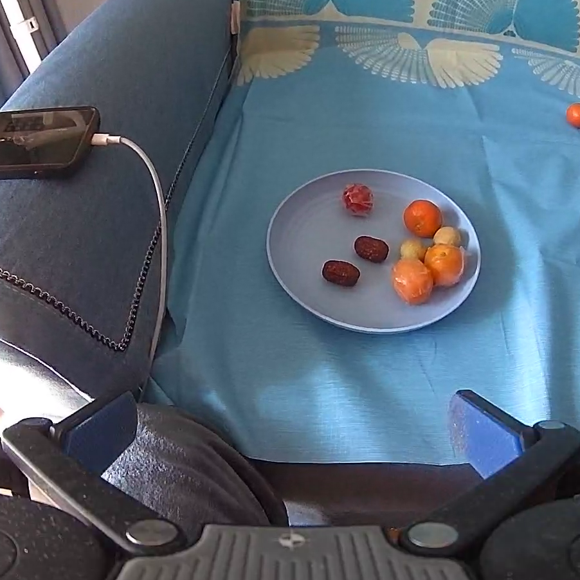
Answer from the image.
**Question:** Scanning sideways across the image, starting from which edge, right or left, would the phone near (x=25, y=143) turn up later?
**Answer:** right

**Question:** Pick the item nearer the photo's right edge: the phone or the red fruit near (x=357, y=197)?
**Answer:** the red fruit

